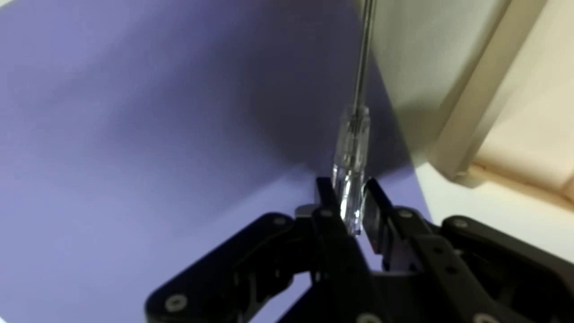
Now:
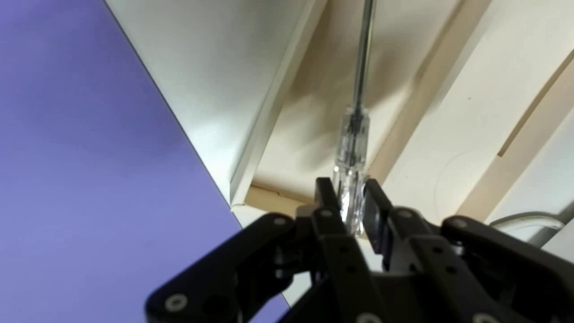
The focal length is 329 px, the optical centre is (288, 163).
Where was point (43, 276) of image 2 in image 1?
hidden
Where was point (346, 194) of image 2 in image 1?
moved
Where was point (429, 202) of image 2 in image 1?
out of view
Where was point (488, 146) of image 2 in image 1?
out of view
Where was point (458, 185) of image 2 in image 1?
out of view
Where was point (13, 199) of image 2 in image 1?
[191, 173]
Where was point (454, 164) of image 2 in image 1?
out of view
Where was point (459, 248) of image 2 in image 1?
on the gripper
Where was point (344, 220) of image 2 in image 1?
moved
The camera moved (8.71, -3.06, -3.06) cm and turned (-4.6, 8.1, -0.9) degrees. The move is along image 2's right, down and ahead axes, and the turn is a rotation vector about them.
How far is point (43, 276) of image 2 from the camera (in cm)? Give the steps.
In image 1: hidden, so can't triangulate
Depth ~ 21.9 cm
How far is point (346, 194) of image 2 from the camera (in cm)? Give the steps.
In image 1: it moved, so can't triangulate
Depth ~ 16.4 cm
